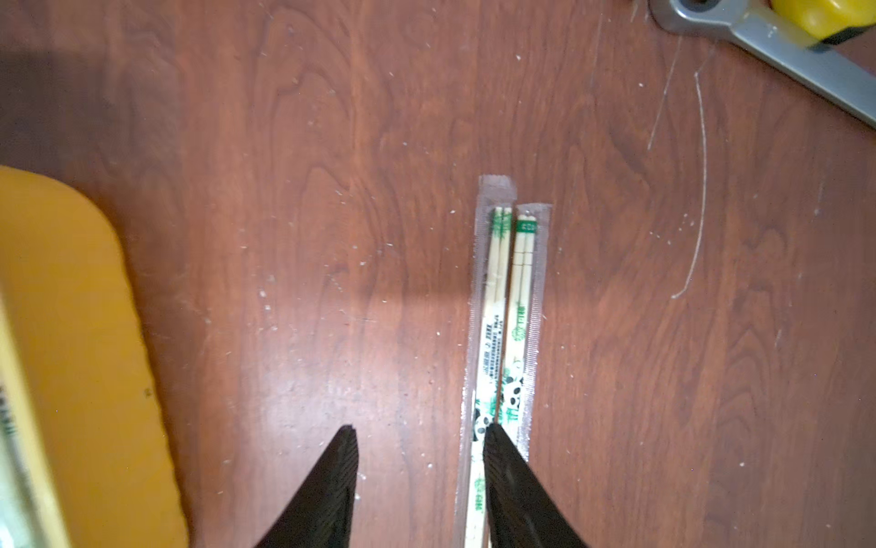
### Estimate the camera's range to the shallow yellow plastic storage box at pixel (74, 366). Tell me briefly.
Roughly 0.123 m.

### Which direction and how far sideways to align the fingertips with the shallow yellow plastic storage box at pixel (74, 366)? Answer in a sentence.
It comes to 0.143 m left.

